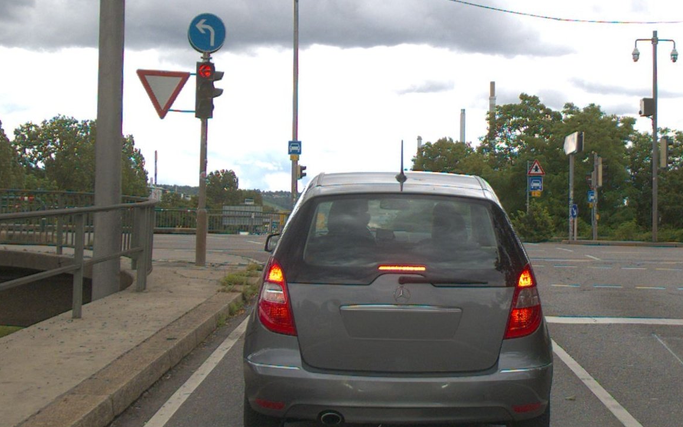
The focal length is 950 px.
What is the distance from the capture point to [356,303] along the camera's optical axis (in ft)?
16.6

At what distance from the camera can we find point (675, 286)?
15.4 metres

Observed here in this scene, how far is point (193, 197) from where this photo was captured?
127ft

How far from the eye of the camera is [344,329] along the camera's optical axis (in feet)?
16.6

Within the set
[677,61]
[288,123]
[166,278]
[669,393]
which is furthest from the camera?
[288,123]

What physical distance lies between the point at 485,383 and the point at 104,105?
7.87m

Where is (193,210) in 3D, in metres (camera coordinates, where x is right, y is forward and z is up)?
(-5.89, 38.58, 0.13)

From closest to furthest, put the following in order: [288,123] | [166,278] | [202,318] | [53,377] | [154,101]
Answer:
[53,377] < [202,318] < [166,278] < [154,101] < [288,123]

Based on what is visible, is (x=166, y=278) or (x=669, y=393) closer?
(x=669, y=393)

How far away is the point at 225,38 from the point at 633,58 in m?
17.4

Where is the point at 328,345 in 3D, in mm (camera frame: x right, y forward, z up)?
(-65, 5085, -664)

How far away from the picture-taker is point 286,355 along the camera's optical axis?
16.8 feet

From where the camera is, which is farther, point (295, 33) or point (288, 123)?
point (295, 33)

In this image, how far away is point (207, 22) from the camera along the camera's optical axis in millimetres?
15361

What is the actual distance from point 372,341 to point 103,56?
7531 millimetres

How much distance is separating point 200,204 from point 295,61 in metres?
10.7

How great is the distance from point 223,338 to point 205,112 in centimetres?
657

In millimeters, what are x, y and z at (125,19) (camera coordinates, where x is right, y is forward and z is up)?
(-2630, 11795, 2258)

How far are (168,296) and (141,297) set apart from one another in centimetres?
31

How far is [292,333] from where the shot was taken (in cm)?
512

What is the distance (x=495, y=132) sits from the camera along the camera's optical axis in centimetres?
7345

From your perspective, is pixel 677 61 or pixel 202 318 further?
pixel 677 61

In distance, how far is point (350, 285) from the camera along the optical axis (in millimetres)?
5106
